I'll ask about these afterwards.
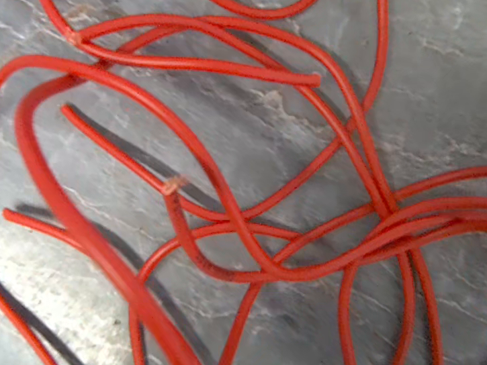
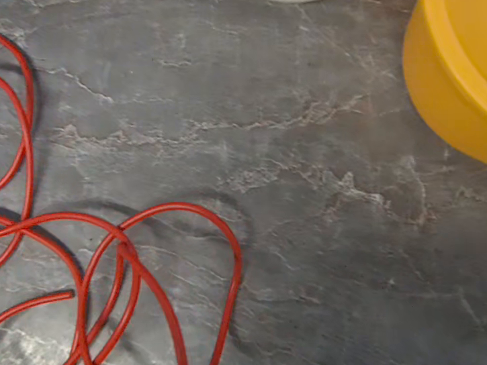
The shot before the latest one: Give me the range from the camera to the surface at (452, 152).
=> about 6.0 in
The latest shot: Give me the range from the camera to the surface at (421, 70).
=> about 6.4 in
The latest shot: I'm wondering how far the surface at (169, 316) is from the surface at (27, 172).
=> about 3.4 in
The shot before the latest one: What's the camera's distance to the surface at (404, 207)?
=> about 5.8 in
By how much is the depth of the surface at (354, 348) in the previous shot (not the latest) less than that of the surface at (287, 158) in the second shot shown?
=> 1.9 in
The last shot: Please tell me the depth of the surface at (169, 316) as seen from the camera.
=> about 7.3 in
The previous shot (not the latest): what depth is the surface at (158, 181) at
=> about 5.6 in
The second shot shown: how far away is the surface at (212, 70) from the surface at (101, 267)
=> about 3.8 in
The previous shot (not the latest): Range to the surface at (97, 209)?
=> about 5.6 in
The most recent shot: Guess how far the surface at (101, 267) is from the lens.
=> about 7.6 in
